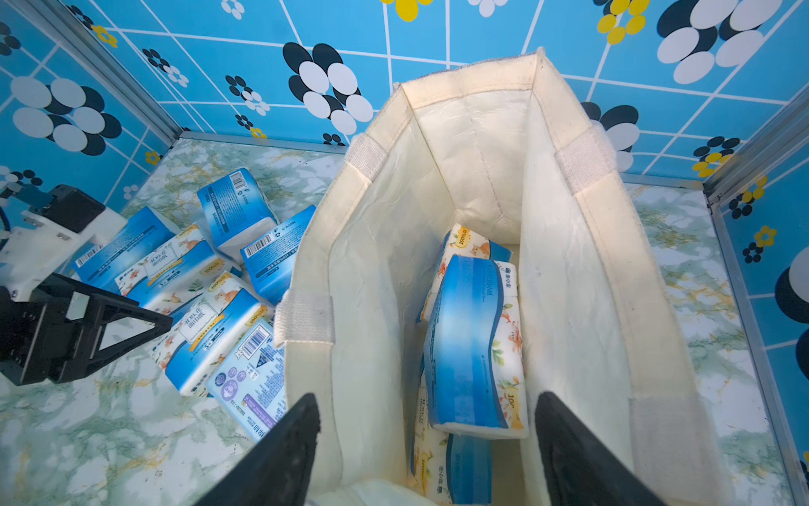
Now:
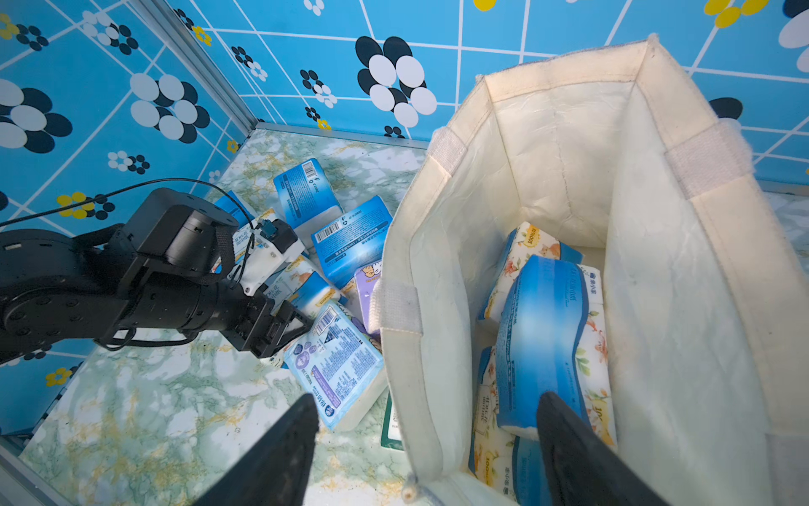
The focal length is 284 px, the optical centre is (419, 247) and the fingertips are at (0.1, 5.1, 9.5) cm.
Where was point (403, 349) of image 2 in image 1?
[310, 361]
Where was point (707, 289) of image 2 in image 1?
[590, 274]
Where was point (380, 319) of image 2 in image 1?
[285, 332]
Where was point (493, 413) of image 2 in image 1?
[426, 414]
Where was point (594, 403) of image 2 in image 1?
[507, 391]
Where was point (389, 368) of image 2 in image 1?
[289, 382]
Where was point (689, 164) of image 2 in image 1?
[572, 163]
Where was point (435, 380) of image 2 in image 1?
[346, 388]
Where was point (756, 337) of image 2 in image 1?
[623, 313]
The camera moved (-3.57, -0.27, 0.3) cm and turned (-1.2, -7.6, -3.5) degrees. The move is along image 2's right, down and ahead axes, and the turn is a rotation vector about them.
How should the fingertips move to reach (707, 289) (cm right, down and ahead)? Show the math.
In image 1: (590, 274)
Lens distortion: small
Without the rotation = (590, 274) rotated by (1.2, 7.6, 3.5) degrees = (644, 283)
Parallax in x = 644 - 707 = -63 px
Pixels from centre = 644 - 419 = 225 px
Depth = (focal length · move right - pixels from centre · move ahead) / parallax = (284 · (-3.57) - 225 · 0.3) / (-63) = (-1013.88 - 67.5) / (-63) = -1081.38 / (-63) = 17.2 cm
Right of the camera = (x - centre x) · depth / focal length = (707 - 419) · 17.2 / 284 = 17.4 cm
Down from the camera = (y - centre y) · depth / focal length = (289 - 247) · 17.2 / 284 = 2.5 cm
Offset = (right, down, depth) - fingertips = (17.4, 2.5, 17.2) - (0.1, 5.1, 9.5) = (17.3, -2.6, 7.7) cm
If I closed now, would that point be between the fingertips? no
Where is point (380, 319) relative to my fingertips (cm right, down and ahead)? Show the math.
In image 1: (285, 332)
Lens distortion: small
Without the rotation = (285, 332) rotated by (1.2, 7.6, 3.5) degrees = (325, 315)
Parallax in x = 325 - 380 = -55 px
Pixels from centre = 325 - 419 = -94 px
Depth = (focal length · move right - pixels from centre · move ahead) / parallax = (284 · (-3.57) - (-94) · 0.3) / (-55) = (-1013.88 - (-28.2)) / (-55) = -985.68 / (-55) = 17.9 cm
Right of the camera ≈ -2.5 cm
Down from the camera ≈ 4.2 cm
Offset = (right, down, depth) - fingertips = (-2.5, 4.2, 17.9) - (0.1, 5.1, 9.5) = (-2.6, -0.9, 8.4) cm
If I closed now, would that point be between the fingertips? no
